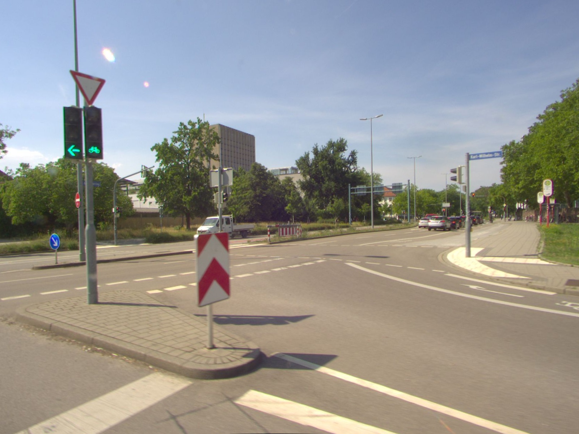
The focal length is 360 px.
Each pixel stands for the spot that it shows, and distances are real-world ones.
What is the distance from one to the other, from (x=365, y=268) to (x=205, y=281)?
488 centimetres

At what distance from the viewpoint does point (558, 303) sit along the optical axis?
7028 mm

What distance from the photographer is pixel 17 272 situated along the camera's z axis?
11.7m

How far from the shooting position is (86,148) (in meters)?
5.57

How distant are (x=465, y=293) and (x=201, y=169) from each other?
4506 centimetres

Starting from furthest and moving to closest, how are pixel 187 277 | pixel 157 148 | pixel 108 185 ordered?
1. pixel 157 148
2. pixel 108 185
3. pixel 187 277

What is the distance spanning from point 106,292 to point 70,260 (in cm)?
1101

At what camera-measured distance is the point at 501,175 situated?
59347 millimetres

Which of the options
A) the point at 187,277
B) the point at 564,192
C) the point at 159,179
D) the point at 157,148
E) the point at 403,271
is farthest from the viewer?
the point at 564,192

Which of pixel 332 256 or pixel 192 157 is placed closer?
pixel 332 256

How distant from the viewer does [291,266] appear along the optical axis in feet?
36.8

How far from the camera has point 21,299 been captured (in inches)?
265

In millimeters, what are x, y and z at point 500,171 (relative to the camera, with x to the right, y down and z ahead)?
(33734, -7038, 58825)

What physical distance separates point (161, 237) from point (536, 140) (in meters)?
53.6

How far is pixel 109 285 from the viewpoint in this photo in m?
8.23

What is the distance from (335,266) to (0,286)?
8972mm

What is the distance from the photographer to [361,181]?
255 feet

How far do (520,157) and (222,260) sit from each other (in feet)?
225

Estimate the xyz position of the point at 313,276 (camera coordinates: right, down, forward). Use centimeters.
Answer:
(65, 152, 949)

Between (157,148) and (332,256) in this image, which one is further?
(157,148)

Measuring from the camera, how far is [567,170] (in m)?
43.5

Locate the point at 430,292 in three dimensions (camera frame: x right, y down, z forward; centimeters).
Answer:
(303, 157, 782)

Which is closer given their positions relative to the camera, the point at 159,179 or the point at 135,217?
the point at 159,179
